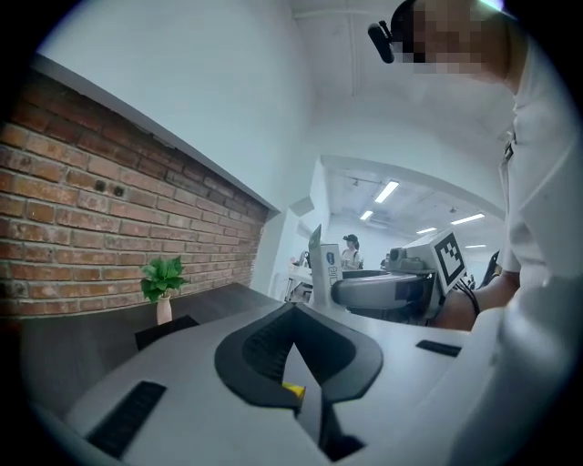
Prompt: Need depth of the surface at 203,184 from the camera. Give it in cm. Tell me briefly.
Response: 61.3 cm, roughly.

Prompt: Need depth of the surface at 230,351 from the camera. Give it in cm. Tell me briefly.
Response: 4.6 cm, roughly.

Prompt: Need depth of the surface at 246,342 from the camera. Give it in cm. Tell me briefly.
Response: 5.6 cm, roughly.

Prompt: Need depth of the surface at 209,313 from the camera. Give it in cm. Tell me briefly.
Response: 55.4 cm, roughly.

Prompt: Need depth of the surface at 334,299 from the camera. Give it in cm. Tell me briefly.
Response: 12.3 cm, roughly.

